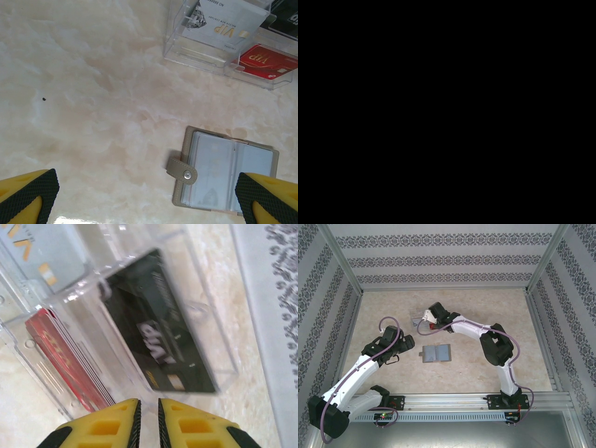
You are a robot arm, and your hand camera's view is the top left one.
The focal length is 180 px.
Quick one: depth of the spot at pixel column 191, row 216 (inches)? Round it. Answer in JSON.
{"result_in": 9}
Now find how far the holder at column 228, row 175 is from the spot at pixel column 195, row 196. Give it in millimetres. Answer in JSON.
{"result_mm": 57}
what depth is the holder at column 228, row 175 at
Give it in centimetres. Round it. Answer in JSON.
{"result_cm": 25}
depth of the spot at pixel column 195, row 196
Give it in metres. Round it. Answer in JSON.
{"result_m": 0.24}
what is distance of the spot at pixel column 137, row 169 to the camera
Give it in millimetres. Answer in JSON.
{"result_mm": 228}
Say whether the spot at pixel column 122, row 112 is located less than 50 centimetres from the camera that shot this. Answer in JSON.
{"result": true}
